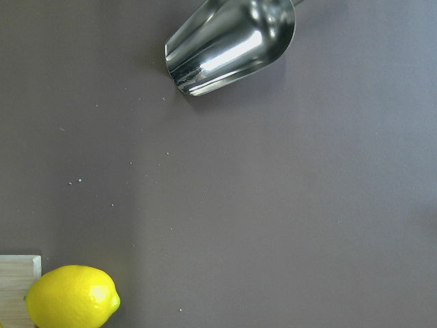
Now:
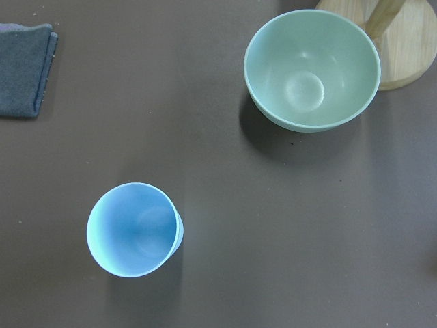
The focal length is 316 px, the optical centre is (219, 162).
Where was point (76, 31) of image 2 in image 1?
out of view
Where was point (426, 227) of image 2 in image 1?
[141, 25]
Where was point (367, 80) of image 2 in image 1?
out of view
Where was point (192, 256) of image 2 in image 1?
out of view
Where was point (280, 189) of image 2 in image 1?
out of view
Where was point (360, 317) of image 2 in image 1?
[74, 99]
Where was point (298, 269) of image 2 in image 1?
[22, 60]
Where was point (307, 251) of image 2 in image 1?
[31, 44]
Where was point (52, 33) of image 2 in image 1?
out of view
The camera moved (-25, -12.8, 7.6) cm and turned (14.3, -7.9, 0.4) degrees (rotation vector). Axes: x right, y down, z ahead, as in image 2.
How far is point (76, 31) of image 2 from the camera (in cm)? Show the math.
Same point in image 1: out of view, so can't triangulate
Depth by eye ≈ 41.2 cm
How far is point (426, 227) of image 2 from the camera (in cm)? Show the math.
Same point in image 1: (141, 25)
Lens distortion: small
Without the rotation = (141, 25) rotated by (-14.3, 7.9, -0.4) degrees = (189, 114)
Disparity in x = 189 − 426 = -237 px
Pixels from centre = 189 − 219 = -30 px
Depth = (focal length × move right − pixels from centre × move ahead) ÷ disparity = (316 × (-25) − (-30) × 7.6) ÷ (-237) = (-7900 − (-228)) ÷ (-237) = -7672 ÷ (-237) = 32.4 cm
